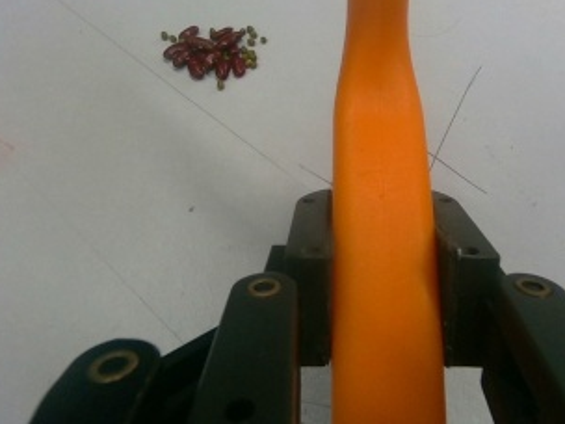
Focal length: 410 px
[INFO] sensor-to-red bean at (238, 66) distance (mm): 249
